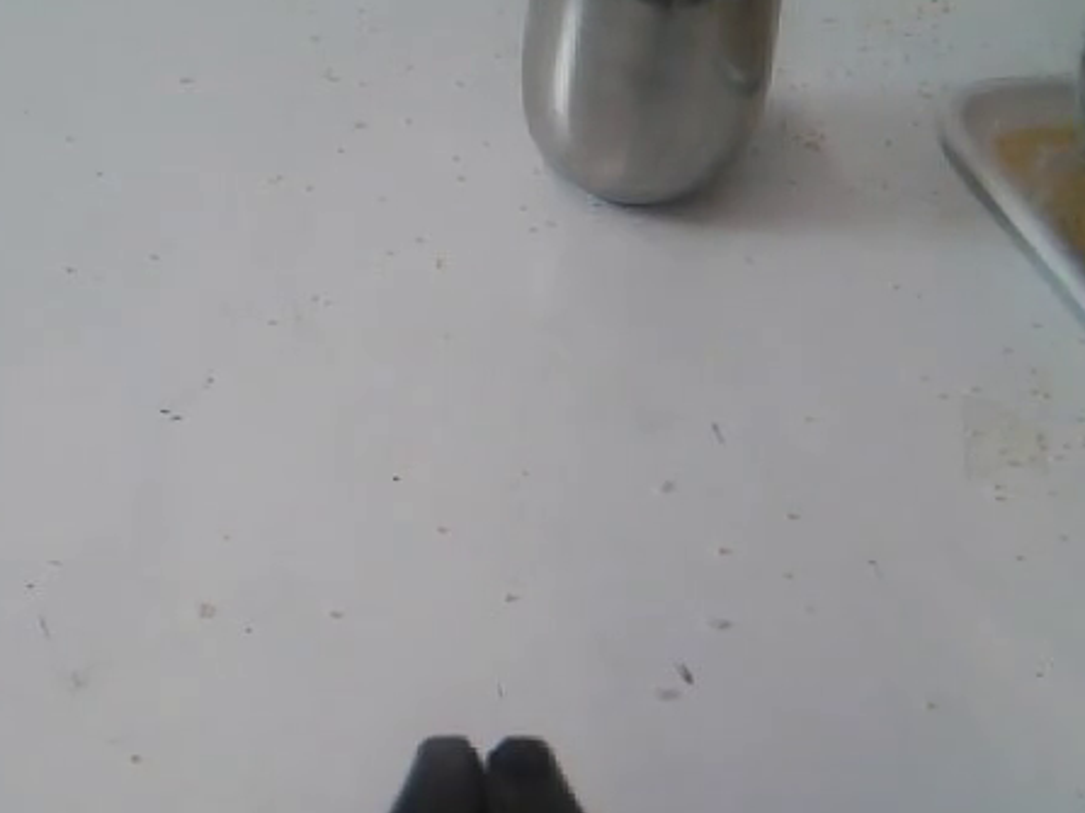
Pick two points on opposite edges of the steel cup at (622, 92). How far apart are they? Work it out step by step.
Actual span ~ 7.4 cm
Edges: (523, 92), (765, 92)
Apparent span = 765 - 523 = 242 px
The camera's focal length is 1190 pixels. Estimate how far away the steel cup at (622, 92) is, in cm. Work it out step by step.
Distance = focal length * actual span / apparent span = 1190 * 7.4 / 242 = 36.4 cm
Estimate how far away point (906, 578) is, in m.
0.291
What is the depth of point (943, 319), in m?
0.352
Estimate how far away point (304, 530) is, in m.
0.295
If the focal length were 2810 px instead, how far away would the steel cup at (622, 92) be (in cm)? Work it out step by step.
Distance = focal length * actual span / apparent span = 2810 * 7.4 / 242 = 85.9 cm
